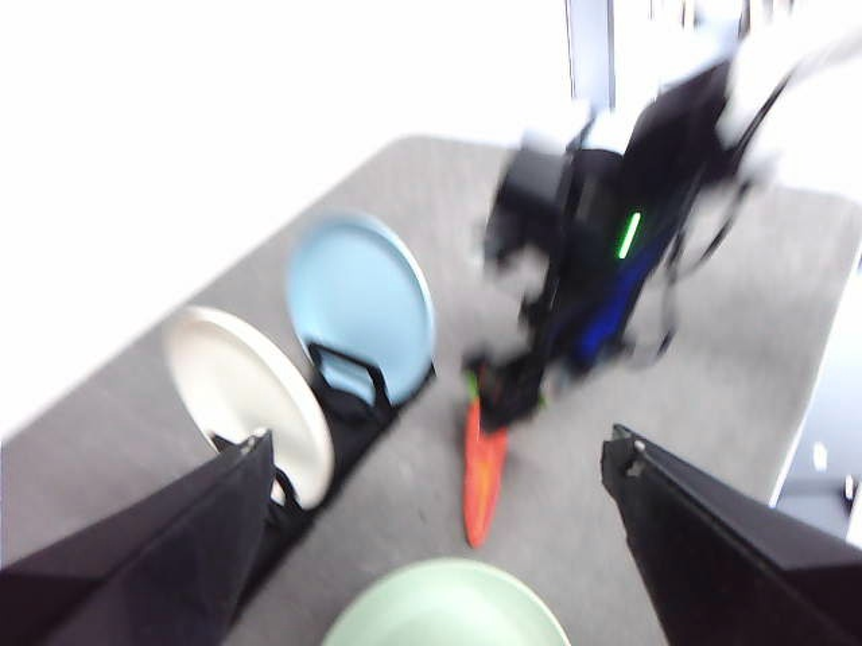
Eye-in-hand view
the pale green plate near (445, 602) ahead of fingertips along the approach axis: 26.5 centimetres
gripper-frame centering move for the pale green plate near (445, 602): 0.3 centimetres right, then 30.7 centimetres down
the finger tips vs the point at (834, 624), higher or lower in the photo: higher
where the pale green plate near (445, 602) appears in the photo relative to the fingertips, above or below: below
